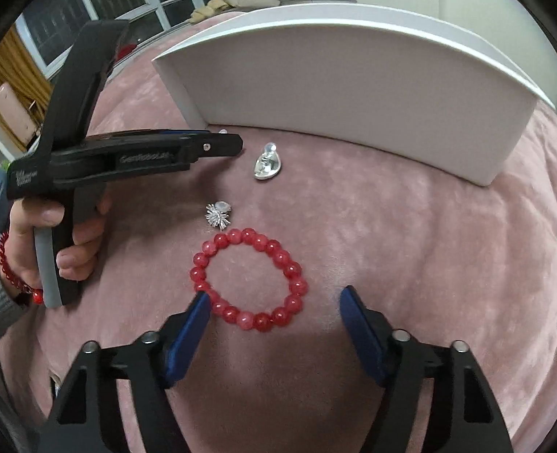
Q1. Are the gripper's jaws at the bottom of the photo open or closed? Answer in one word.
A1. Open

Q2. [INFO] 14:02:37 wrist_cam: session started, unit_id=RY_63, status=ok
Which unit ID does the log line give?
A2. RY_63

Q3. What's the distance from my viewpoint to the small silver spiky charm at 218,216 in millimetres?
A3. 150 mm

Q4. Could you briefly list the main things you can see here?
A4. Red beads, silver charms, white box, black gripper, hand, pink cloth

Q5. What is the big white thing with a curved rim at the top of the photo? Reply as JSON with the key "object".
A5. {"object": "white box"}

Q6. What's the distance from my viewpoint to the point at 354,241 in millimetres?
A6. 122 mm

